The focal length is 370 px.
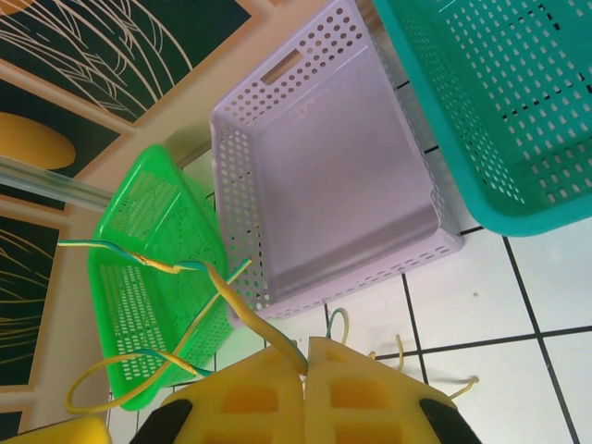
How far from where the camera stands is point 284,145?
0.541 meters

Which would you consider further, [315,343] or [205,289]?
[205,289]

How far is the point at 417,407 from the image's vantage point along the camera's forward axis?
0.061 meters

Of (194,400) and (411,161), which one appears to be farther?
(411,161)

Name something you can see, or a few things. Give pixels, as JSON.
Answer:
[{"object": "yellow-green cable", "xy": [242, 316]}]

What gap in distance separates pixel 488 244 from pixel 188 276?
45.7cm

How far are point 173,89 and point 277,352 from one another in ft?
1.979

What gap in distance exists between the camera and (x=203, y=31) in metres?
0.505

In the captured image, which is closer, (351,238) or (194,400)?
(194,400)

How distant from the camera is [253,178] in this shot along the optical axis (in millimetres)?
548

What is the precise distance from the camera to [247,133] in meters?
0.583

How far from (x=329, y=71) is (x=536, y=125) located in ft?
0.924

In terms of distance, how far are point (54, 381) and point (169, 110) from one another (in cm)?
55.3

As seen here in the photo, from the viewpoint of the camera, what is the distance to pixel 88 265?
2.136 ft

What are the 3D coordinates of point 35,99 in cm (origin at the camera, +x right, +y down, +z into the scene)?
(-42.4, -20.6, 59.0)

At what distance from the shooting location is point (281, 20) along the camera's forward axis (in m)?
0.499

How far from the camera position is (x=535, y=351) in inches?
11.33

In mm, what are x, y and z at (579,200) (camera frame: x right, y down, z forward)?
(163, -15, 208)
